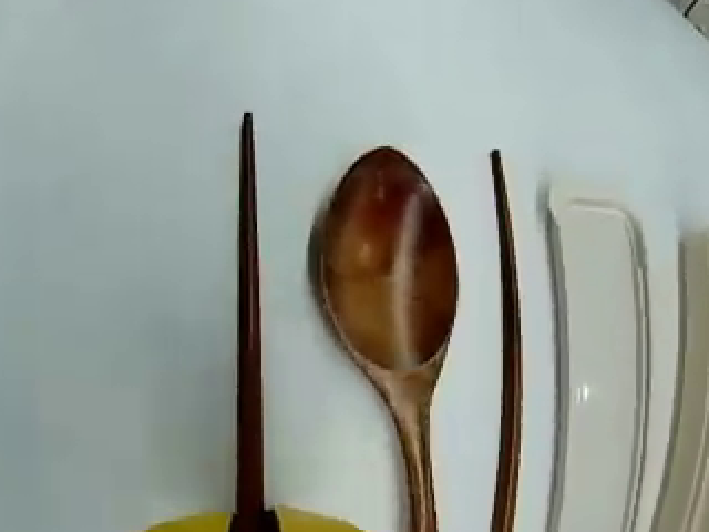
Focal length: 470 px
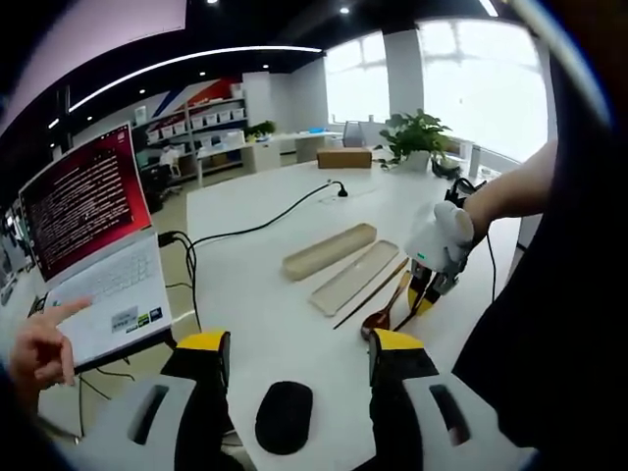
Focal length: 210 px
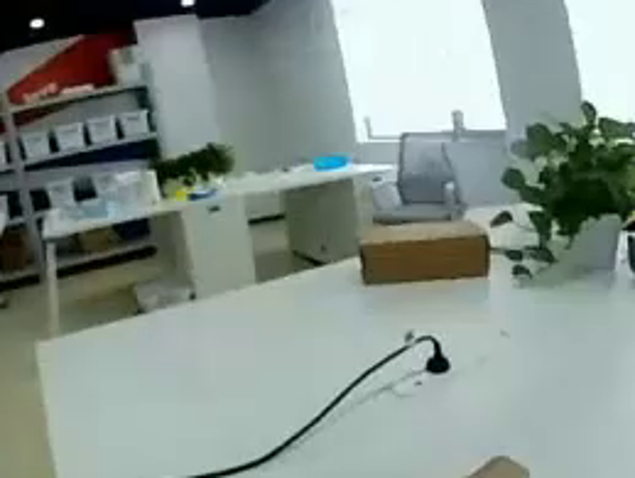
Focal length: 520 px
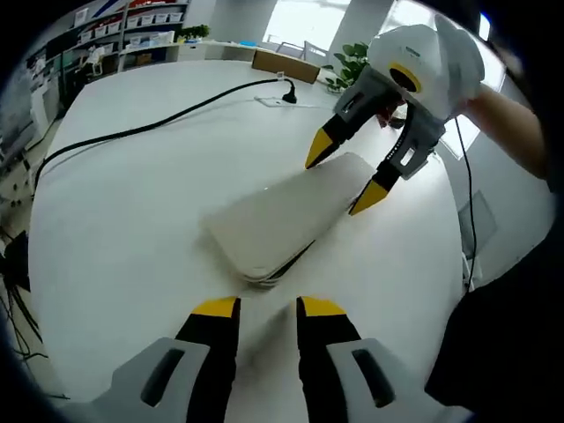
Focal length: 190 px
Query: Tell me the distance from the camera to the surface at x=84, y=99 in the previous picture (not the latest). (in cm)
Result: About 466.4 cm
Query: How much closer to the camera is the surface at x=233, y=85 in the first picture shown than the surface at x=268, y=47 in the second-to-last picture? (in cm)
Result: 507.2 cm
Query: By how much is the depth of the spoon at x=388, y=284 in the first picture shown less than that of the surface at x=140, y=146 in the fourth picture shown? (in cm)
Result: 5.3 cm
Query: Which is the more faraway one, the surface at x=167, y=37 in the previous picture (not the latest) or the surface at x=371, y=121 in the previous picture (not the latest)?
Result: The surface at x=167, y=37 in the previous picture (not the latest)
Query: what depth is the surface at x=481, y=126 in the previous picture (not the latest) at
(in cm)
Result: About 323.9 cm
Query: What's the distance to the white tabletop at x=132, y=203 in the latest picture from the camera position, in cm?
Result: About 13.4 cm
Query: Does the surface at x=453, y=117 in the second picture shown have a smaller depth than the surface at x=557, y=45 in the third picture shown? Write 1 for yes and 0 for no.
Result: 1
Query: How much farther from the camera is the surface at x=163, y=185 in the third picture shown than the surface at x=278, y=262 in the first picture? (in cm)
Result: 318.7 cm
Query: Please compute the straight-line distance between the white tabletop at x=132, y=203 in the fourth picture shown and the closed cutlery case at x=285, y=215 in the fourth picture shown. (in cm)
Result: About 14.0 cm
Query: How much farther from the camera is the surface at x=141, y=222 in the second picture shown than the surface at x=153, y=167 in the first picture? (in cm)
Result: 19.2 cm
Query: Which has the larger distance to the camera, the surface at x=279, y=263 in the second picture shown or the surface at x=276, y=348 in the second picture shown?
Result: The surface at x=279, y=263 in the second picture shown
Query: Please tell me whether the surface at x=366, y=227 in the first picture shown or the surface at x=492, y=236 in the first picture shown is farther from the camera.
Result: The surface at x=492, y=236 in the first picture shown
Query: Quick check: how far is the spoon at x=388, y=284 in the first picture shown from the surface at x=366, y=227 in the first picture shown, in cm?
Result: About 1.6 cm
